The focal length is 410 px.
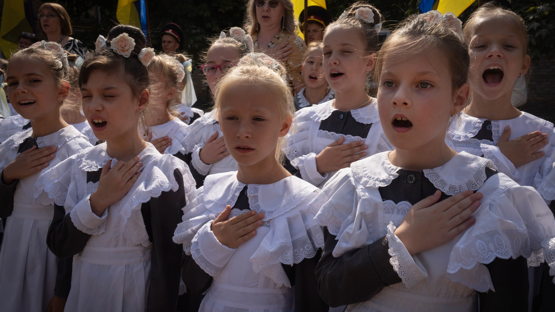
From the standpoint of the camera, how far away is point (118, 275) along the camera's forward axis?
2297mm

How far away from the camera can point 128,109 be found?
247 cm

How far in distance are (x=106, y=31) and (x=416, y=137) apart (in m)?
14.3

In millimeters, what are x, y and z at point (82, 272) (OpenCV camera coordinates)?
(-1124, 672, 2344)

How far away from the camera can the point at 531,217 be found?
1.54 meters

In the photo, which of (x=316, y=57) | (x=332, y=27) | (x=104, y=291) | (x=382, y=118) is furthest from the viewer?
(x=316, y=57)

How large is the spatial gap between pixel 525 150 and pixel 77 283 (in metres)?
2.72

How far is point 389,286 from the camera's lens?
166 cm

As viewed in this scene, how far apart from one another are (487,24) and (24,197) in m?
3.38

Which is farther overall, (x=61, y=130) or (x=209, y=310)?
(x=61, y=130)

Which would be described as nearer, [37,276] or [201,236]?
[201,236]

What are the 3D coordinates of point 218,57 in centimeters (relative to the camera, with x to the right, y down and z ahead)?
(-50, -84, 345)

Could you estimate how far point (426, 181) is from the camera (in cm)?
169

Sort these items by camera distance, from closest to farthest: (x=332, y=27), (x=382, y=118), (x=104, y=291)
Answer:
(x=382, y=118) < (x=104, y=291) < (x=332, y=27)

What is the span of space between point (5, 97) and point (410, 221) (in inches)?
259

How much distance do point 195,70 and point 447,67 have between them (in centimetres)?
1357

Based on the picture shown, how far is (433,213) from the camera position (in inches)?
60.8

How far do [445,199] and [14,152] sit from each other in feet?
10.4

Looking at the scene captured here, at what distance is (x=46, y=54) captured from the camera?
3094 mm

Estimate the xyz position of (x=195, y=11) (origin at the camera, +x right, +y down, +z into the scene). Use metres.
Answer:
(-2.47, -4.33, 12.13)

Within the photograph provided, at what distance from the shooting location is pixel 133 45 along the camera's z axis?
2.55 metres

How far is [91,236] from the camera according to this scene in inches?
92.4

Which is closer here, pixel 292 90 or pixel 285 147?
pixel 285 147
